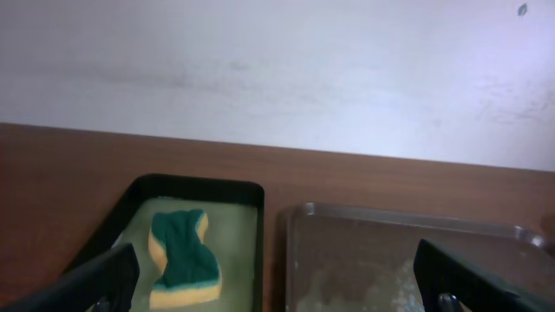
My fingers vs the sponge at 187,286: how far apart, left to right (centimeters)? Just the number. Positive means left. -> 8.8
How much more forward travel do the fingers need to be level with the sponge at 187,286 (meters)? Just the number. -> 0.120
